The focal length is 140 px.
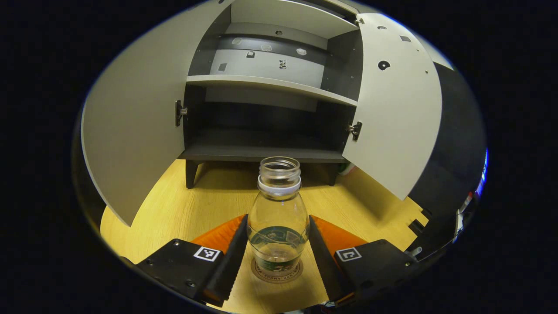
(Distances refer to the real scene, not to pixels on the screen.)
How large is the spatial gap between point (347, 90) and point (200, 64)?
472 mm

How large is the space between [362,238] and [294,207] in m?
0.286

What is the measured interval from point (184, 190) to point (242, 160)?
20.6cm

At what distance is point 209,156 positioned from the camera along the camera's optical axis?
0.278 meters

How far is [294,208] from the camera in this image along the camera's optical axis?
0.109 meters

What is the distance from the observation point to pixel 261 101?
48.4cm

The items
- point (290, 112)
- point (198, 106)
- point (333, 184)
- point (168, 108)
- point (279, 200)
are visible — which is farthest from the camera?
point (290, 112)

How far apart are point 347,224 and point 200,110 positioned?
1.907ft

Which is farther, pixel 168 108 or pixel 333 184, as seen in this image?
pixel 333 184

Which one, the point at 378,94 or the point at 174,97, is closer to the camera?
the point at 174,97

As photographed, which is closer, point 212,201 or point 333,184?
point 212,201

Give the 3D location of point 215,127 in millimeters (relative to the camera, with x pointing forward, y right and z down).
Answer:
(479, -238, -139)

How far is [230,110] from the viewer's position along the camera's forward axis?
18.71 inches

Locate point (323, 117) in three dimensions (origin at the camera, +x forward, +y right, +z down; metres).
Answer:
(0.492, 0.174, -0.184)

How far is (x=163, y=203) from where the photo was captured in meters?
0.251

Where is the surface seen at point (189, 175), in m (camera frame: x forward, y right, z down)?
(0.321, -0.238, 0.051)

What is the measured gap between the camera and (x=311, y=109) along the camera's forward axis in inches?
21.13

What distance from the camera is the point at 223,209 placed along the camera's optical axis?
0.954ft

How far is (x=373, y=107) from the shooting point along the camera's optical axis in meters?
0.264

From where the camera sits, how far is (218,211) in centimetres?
28.3

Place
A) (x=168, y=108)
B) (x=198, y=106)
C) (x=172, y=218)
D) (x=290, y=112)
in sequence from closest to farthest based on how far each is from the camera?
1. (x=168, y=108)
2. (x=172, y=218)
3. (x=198, y=106)
4. (x=290, y=112)

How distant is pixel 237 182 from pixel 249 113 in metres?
0.295

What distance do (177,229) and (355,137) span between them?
498 millimetres
